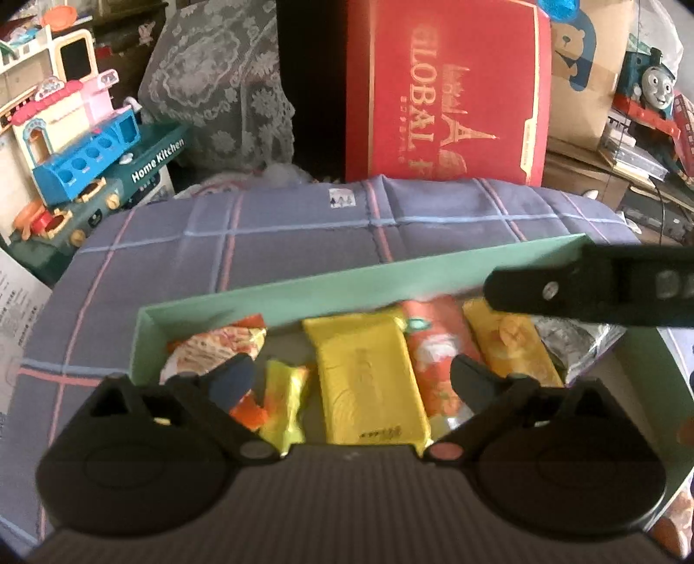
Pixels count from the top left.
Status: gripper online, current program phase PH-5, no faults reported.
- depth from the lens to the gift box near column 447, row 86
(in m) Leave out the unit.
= 0.408
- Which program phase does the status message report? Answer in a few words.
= Phase PH-5
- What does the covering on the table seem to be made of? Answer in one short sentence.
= It seems to be made of woven fabric.
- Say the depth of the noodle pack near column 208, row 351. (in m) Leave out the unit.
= 0.164
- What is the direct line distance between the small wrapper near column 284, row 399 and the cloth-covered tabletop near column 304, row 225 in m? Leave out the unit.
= 0.193
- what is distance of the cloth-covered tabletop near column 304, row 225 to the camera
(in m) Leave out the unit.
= 0.325
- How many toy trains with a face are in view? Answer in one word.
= One
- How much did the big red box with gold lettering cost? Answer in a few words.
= Can't tell from the photo
